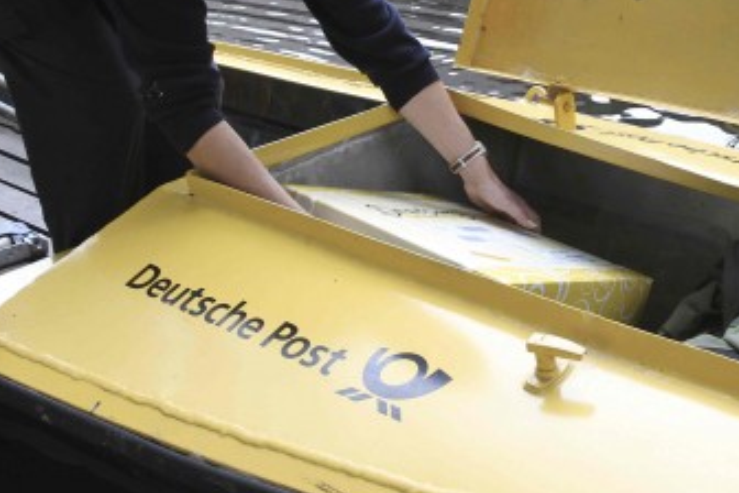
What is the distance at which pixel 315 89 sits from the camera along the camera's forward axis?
12.4 feet

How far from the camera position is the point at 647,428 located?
1.88 metres

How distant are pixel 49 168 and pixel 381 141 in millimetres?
825

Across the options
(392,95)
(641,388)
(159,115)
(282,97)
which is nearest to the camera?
(641,388)

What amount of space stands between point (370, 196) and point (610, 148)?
0.60 meters

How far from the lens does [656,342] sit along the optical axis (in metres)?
2.00

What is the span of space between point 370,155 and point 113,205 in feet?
2.15

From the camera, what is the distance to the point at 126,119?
275cm

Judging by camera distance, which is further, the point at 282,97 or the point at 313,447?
the point at 282,97

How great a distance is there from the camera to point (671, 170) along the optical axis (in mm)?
2686

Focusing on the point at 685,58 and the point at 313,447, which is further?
the point at 685,58

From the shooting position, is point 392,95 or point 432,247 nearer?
point 432,247

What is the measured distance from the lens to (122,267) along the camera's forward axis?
8.29ft

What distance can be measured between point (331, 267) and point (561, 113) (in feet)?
3.01

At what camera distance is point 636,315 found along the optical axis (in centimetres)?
265

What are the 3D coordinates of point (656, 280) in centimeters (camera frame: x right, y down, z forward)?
(75, 9, 300)

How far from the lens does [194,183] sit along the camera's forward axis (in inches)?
103

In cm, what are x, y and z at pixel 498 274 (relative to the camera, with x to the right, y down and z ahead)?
(26, 5, 232)

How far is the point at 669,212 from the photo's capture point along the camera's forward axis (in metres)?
2.95

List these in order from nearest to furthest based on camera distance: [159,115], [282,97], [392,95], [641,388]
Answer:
[641,388] < [159,115] < [392,95] < [282,97]

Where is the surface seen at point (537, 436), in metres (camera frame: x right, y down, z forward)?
(0.28, 0.31, 1.92)

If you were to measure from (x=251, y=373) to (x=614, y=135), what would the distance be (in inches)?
50.2

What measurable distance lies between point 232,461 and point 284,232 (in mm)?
550
